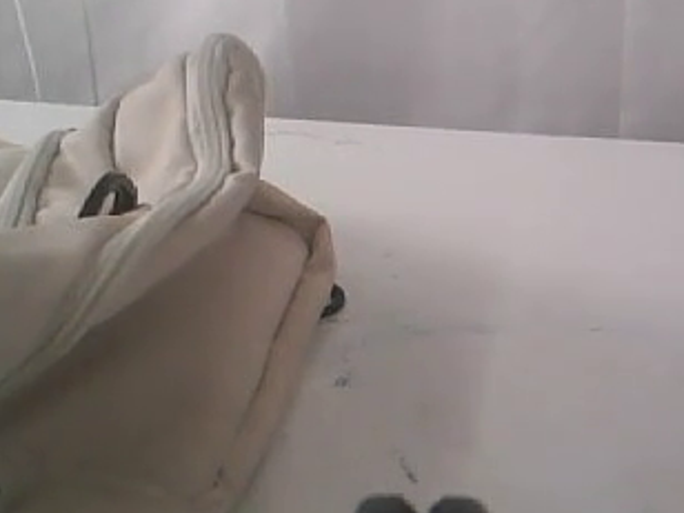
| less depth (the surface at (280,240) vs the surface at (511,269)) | The surface at (280,240) |
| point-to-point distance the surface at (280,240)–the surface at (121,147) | 9.0cm |
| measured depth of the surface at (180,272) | 43.6cm |
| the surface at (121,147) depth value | 44.0cm |
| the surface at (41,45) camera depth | 93.4cm |
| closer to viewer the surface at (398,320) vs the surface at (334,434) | The surface at (334,434) |
